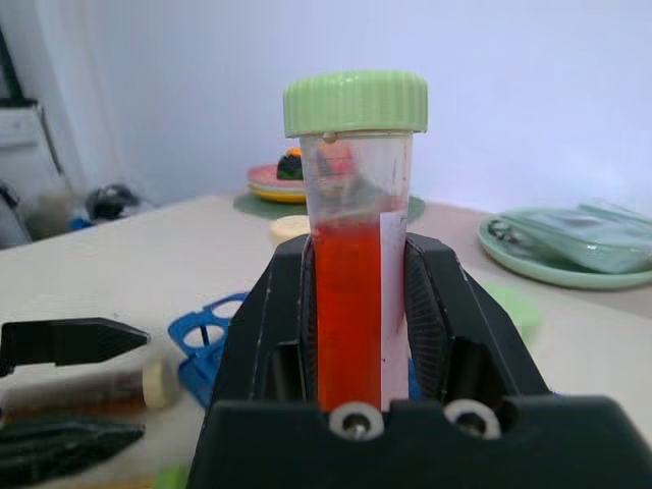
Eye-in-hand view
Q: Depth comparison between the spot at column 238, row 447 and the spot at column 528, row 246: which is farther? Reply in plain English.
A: Of the two, the spot at column 238, row 447 and the spot at column 528, row 246, the farther is the spot at column 528, row 246.
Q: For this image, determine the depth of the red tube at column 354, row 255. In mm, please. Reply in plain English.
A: The distance from the camera to the red tube at column 354, row 255 is 93 millimetres.
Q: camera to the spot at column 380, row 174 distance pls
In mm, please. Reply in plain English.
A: The range from the camera to the spot at column 380, row 174 is 89 millimetres.
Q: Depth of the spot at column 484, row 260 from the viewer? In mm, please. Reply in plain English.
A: The photo places the spot at column 484, row 260 at a depth of 470 millimetres.
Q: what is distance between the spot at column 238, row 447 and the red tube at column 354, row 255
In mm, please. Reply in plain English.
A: In the real scene, the spot at column 238, row 447 and the red tube at column 354, row 255 are separated by 50 millimetres, point to point.
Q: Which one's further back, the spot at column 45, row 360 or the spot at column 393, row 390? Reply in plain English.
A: Depth comparison of the spot at column 45, row 360 and the spot at column 393, row 390: the farther is the spot at column 45, row 360.
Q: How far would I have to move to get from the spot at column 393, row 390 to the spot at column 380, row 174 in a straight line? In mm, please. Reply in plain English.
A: In the real scene, the spot at column 393, row 390 and the spot at column 380, row 174 are separated by 58 millimetres, point to point.
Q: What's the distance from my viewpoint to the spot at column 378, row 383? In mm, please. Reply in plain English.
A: Looking through the camera, the spot at column 378, row 383 is about 104 millimetres away.
